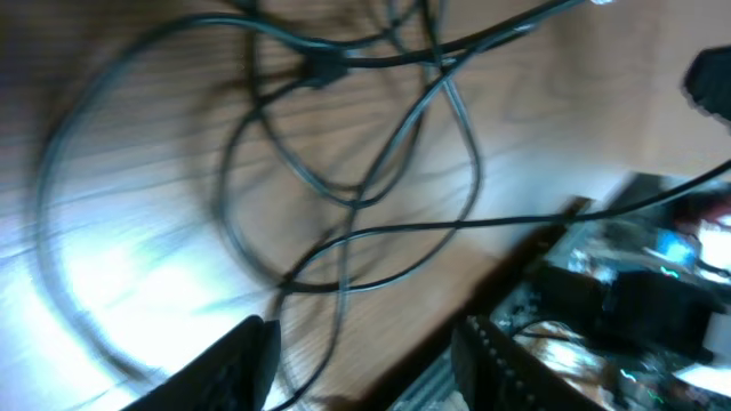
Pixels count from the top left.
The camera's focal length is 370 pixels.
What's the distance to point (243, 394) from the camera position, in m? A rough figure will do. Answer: 0.08 meters
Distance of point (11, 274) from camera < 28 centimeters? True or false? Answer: true
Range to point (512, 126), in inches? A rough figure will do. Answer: 14 inches
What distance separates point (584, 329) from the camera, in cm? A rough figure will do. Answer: 37 centimeters
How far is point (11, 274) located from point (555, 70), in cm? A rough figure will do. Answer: 47 centimeters
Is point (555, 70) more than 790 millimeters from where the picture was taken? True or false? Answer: false
